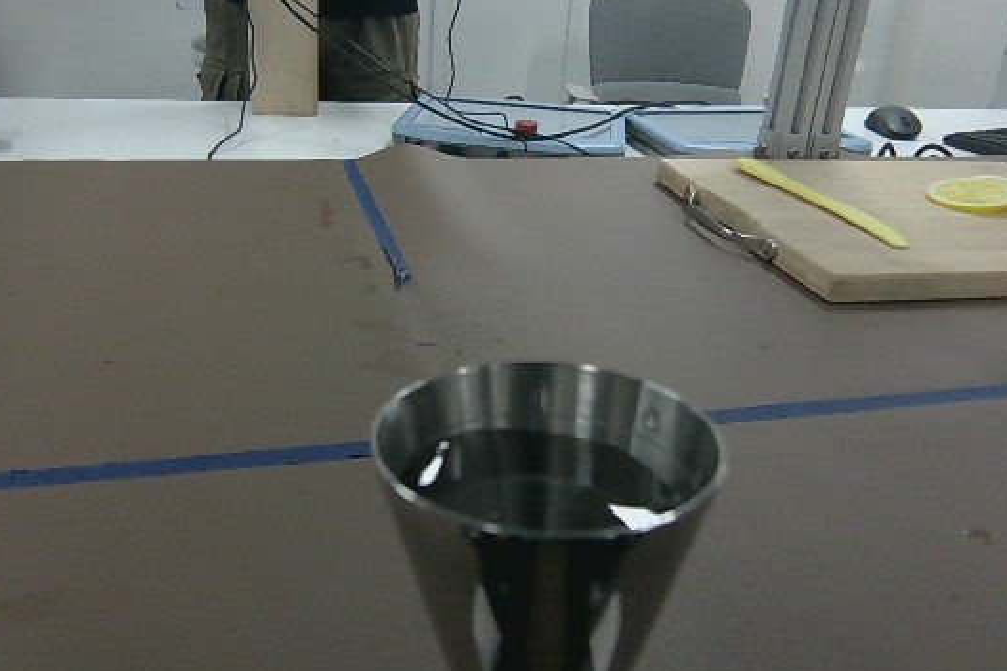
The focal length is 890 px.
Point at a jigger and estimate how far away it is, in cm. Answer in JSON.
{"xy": [549, 488], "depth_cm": 17.6}
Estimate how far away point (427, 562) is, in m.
0.157
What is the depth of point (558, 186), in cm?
68.0
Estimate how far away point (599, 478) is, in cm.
17.5
